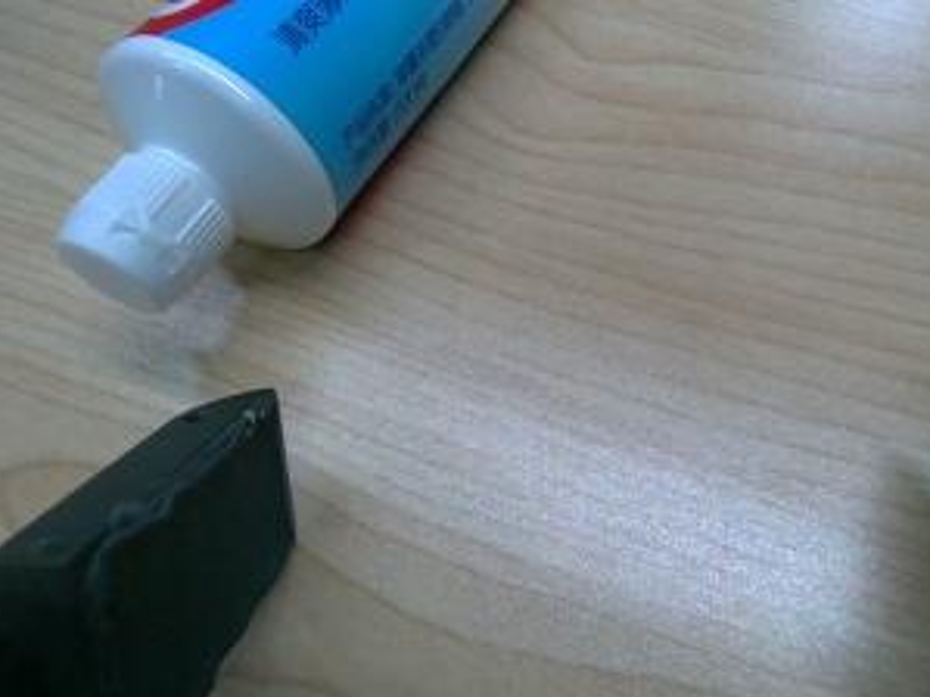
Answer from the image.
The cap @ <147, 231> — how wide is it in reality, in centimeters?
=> 2.1 cm
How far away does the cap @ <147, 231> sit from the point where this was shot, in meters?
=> 0.090 m
